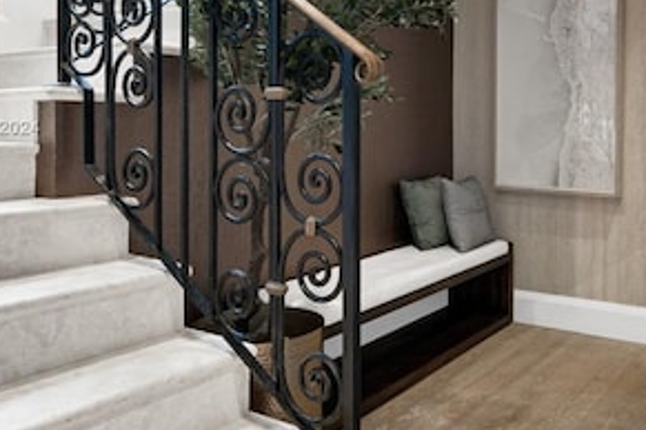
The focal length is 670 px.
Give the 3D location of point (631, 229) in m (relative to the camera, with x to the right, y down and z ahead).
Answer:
(1.60, 0.09, 3.30)

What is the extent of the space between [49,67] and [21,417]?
4.25 feet

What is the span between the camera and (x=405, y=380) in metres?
2.98

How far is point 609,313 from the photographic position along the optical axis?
134 inches

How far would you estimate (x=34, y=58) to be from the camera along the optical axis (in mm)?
2465

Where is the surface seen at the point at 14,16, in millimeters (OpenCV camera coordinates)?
(-1175, -795, 2876)

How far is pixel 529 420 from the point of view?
2.61 meters

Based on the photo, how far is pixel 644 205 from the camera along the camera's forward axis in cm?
324

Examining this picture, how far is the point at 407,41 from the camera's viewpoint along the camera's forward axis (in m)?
3.57

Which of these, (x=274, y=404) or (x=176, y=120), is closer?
(x=274, y=404)

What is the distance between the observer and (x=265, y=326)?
2147 mm

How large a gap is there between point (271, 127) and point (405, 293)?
4.89 ft

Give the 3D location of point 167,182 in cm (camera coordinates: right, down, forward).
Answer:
(-49, -12, 238)

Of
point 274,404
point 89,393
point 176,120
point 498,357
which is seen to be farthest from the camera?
point 498,357

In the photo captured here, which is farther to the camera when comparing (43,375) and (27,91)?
(27,91)

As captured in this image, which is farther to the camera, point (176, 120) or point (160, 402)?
point (176, 120)

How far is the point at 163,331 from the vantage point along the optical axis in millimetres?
1975

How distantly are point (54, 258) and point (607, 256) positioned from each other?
2.59 meters

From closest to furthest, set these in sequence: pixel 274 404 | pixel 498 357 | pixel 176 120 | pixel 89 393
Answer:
1. pixel 89 393
2. pixel 274 404
3. pixel 176 120
4. pixel 498 357

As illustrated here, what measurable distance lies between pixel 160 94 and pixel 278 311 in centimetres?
70

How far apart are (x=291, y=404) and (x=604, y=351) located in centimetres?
211

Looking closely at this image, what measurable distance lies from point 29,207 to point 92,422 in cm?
70

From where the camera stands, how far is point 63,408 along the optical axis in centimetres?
154
